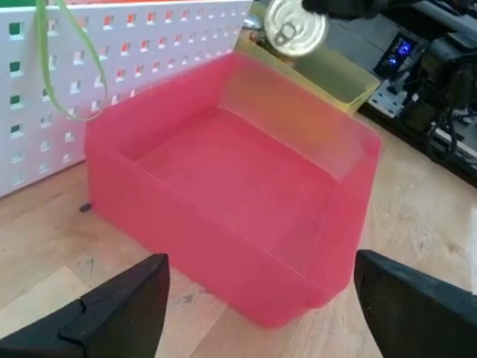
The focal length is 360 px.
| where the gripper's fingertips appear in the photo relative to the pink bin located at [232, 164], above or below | below |
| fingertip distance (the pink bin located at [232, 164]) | 0.257 m |
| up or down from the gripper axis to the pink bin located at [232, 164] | down |
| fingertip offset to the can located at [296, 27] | 0.073 m right, then 0.106 m up, then 0.383 m forward |
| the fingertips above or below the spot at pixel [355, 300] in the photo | above |
